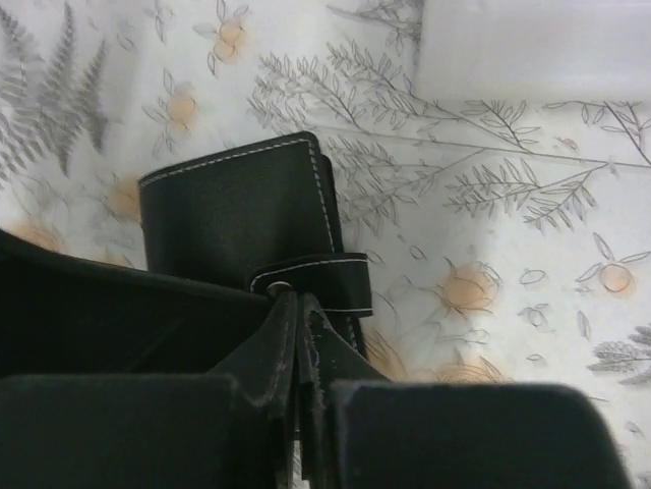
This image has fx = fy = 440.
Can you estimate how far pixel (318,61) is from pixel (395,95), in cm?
3.3 centimeters
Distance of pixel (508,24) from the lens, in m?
0.119 meters
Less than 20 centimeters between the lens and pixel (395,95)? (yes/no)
yes
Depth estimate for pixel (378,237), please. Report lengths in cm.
16.3 centimeters
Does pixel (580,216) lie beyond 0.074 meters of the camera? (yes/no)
yes
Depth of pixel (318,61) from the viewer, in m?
0.171 meters
